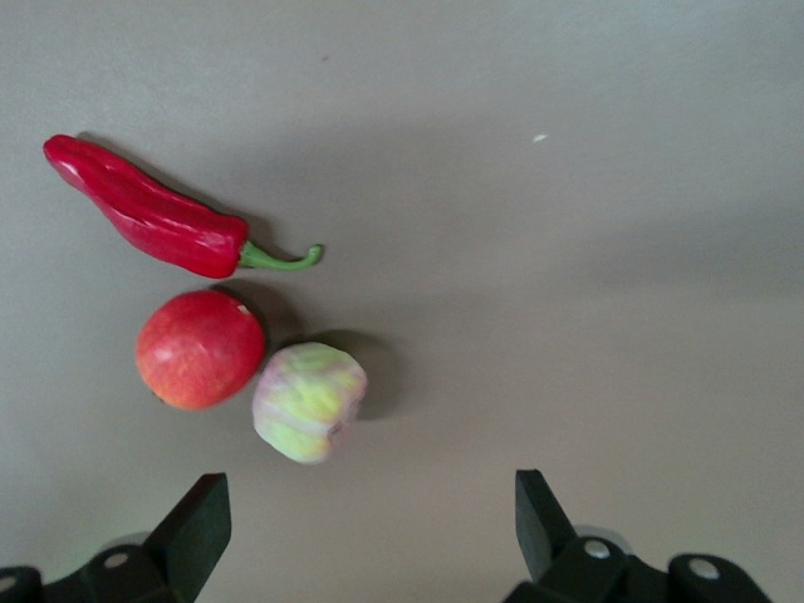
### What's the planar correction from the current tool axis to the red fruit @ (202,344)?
10.9 cm left, 2.0 cm up

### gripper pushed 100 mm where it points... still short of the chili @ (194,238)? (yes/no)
yes

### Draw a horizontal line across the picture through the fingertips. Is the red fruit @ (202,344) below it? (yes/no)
no

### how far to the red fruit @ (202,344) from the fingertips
~17.2 cm

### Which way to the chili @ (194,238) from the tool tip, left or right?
left

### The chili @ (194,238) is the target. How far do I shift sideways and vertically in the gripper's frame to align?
11.5 cm left, 8.4 cm up

